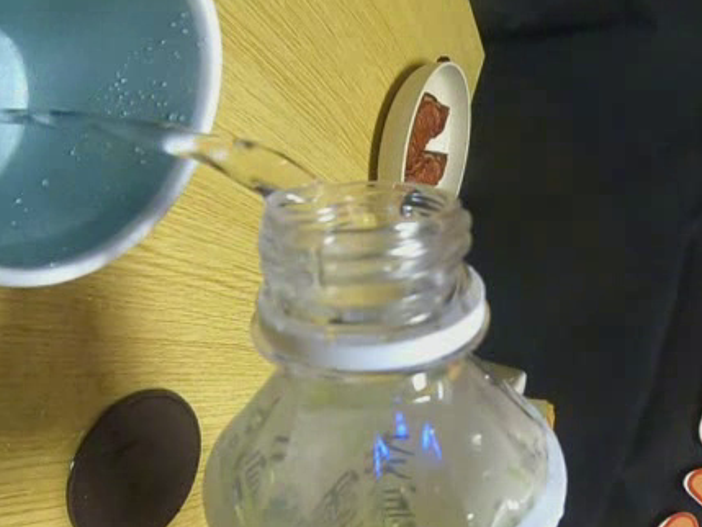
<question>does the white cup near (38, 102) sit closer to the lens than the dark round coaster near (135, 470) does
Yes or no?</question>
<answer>yes</answer>
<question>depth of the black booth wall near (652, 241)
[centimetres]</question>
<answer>around 61.8 centimetres</answer>
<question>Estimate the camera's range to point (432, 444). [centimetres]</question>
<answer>around 7.2 centimetres</answer>
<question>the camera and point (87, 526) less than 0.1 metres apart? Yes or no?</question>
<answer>no</answer>
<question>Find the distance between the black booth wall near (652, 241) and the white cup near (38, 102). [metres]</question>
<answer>around 0.676 metres</answer>
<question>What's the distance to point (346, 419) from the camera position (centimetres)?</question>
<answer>around 7.3 centimetres</answer>
